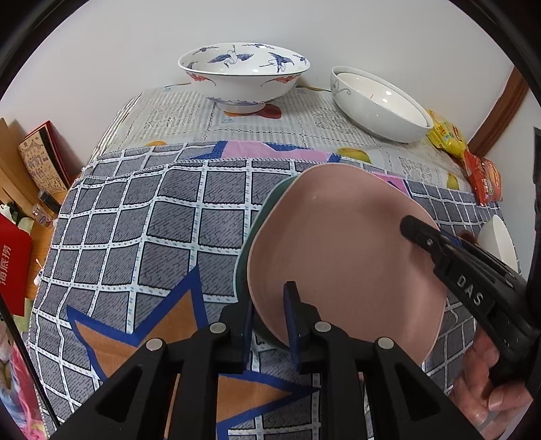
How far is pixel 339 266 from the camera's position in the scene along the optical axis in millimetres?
141

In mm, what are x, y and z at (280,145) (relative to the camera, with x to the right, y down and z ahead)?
(15, -99, 215)

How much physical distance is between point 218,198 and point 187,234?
0.043 metres

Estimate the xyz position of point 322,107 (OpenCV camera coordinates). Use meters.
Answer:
(0.094, -0.218, 0.298)

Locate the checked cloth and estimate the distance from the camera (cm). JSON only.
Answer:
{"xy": [142, 216], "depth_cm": 15.5}

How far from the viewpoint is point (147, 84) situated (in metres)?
0.277

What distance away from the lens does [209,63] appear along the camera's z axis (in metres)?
0.239

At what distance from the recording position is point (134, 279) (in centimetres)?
12.4

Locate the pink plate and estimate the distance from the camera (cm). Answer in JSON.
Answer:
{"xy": [341, 243], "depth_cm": 14.8}

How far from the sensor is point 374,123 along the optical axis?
236 mm

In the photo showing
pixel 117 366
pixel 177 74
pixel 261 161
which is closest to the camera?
pixel 117 366

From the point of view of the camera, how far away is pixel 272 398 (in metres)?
0.116

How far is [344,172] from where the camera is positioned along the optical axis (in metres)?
0.148

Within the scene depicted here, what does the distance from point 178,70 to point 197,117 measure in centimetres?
15.9

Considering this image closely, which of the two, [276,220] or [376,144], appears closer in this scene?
[276,220]

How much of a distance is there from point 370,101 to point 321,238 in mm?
211

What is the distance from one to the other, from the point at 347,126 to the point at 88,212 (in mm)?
366

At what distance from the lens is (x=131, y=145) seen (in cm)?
21.0

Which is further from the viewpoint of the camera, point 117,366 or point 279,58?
point 279,58
